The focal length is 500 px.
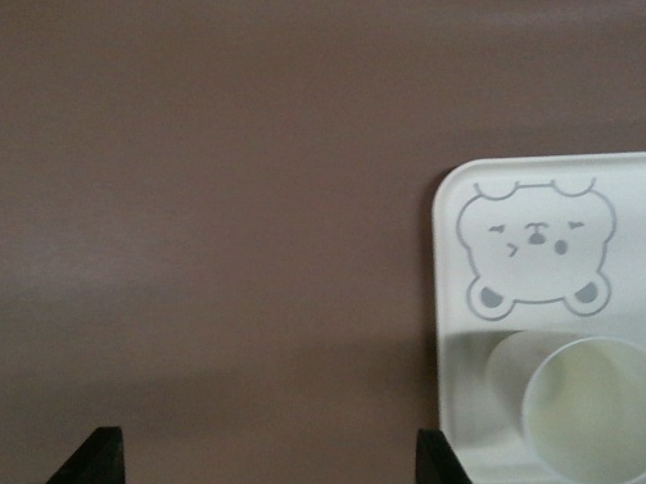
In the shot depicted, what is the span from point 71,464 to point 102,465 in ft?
0.04

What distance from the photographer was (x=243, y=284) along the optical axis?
1.073ft

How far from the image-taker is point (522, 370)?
0.855 ft

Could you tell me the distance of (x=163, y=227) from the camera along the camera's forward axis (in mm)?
327

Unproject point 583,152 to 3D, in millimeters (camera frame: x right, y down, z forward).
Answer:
(170, -58, 334)

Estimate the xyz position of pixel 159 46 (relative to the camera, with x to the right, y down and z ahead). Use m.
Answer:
(-0.108, -0.129, 0.331)

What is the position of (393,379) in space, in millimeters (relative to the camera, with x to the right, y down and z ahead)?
(46, 91, 327)

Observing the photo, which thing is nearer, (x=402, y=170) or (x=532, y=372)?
(x=532, y=372)

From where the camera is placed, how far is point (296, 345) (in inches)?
12.86

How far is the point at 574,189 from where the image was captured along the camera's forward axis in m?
0.33

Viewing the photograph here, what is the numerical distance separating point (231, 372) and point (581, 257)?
241mm

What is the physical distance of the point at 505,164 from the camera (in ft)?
1.07

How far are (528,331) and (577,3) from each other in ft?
0.71

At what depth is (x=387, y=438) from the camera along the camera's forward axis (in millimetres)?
326

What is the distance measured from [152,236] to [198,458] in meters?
0.15

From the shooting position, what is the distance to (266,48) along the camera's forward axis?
0.33 m

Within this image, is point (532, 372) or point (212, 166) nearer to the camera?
point (532, 372)

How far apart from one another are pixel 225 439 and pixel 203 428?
0.02 m

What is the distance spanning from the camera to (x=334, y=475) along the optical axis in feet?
1.07

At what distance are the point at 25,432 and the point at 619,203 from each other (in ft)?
1.39
